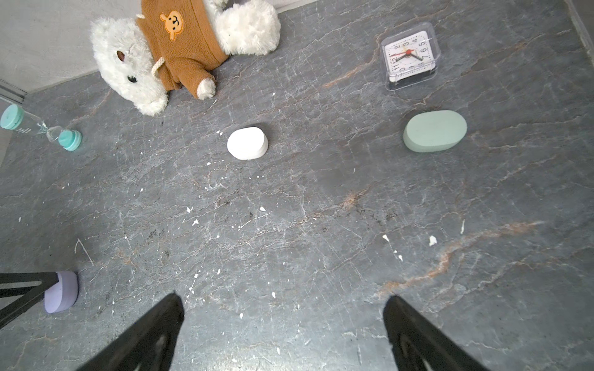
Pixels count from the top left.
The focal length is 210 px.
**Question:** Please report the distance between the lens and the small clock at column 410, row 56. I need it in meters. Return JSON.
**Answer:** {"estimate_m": 0.267}

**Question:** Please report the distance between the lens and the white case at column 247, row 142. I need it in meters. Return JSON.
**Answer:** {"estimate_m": 0.301}

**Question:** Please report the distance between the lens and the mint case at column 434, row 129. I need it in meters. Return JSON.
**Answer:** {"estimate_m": 0.236}

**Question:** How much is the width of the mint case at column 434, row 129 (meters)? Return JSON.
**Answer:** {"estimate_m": 0.044}

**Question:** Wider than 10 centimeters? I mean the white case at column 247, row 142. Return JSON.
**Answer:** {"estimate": false}

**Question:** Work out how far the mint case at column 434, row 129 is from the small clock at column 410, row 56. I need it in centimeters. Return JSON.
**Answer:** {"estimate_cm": 10.1}

